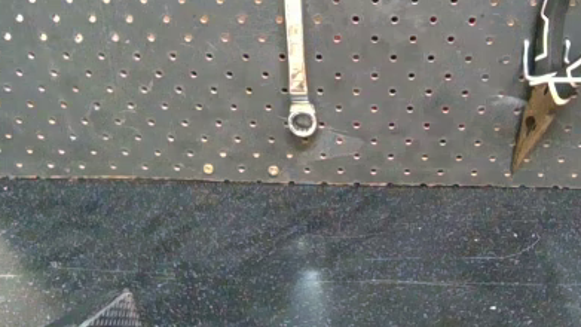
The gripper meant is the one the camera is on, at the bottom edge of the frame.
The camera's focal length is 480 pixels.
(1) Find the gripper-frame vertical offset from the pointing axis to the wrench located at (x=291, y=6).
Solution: 0.5 in up relative to the gripper axis.
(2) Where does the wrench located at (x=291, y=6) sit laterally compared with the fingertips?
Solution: My estimate is 2.4 in left.
